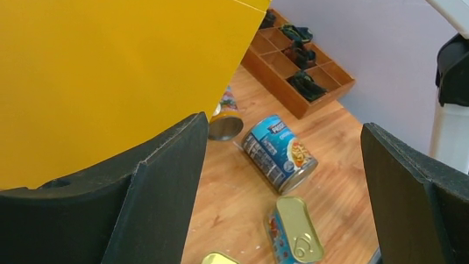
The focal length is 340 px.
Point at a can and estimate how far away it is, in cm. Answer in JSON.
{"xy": [282, 158], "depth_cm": 55.8}
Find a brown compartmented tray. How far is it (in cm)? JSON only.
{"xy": [265, 60], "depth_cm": 83.5}
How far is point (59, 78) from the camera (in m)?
0.31
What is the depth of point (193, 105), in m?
0.34
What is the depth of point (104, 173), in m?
0.08
